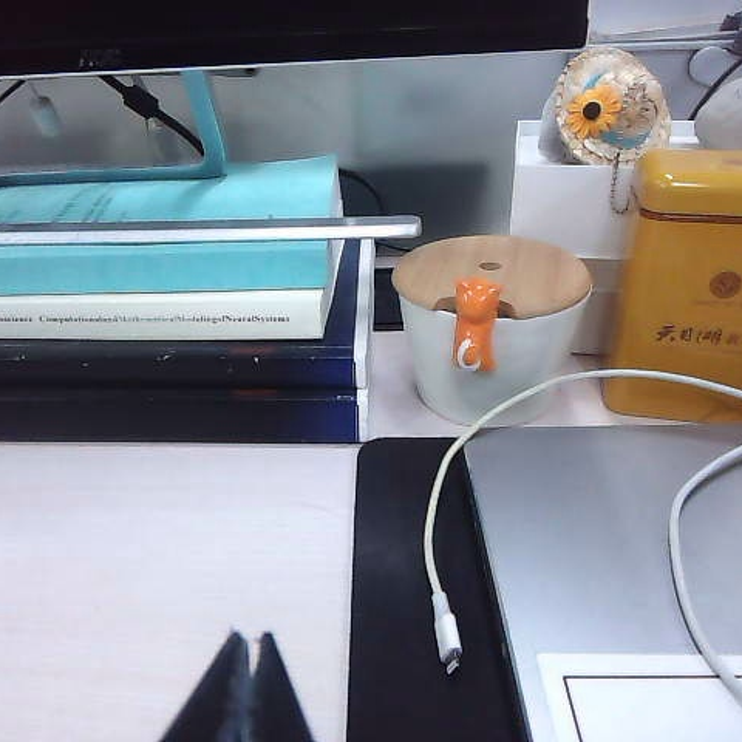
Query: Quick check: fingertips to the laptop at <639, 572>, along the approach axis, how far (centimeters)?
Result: 12.7 centimeters
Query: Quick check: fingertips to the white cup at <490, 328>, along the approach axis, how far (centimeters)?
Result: 23.7 centimeters
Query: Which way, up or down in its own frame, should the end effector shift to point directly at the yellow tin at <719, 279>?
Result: down
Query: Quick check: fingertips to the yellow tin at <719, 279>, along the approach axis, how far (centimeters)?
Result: 26.0 centimeters
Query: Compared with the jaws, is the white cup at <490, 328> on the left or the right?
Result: right
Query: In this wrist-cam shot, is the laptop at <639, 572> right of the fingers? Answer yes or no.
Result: yes
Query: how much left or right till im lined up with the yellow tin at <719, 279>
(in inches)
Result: right: 7.8 inches
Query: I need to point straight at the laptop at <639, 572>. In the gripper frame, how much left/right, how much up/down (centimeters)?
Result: right: 12.6 centimeters, then down: 12.3 centimeters
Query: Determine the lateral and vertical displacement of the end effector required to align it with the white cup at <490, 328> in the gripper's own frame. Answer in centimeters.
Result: right: 8.5 centimeters, then down: 7.8 centimeters
